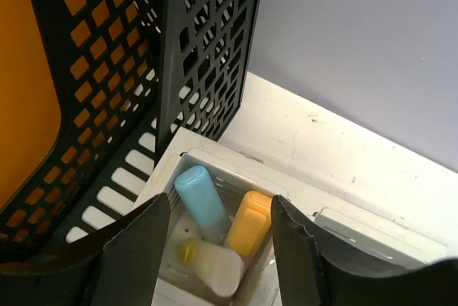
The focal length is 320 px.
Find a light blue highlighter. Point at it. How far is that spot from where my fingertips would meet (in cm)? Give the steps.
Where the fingertips would meet: at (218, 203), depth: about 14.9 cm
Light blue highlighter: at (195, 187), depth: about 20.5 cm
Forward = object depth - fingertip depth = 20.5 - 14.9 = 5.6 cm
Right of the fingertips: about -1.8 cm
Down from the fingertips: about -0.4 cm
Total distance = sqrt(forward^2 + right^2 + down^2) = sqrt(5.6^2 + (-1.8)^2 + (-0.4)^2) = 5.9 cm
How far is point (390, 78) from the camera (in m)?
0.303
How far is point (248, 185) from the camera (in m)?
0.206
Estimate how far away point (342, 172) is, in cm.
35.1
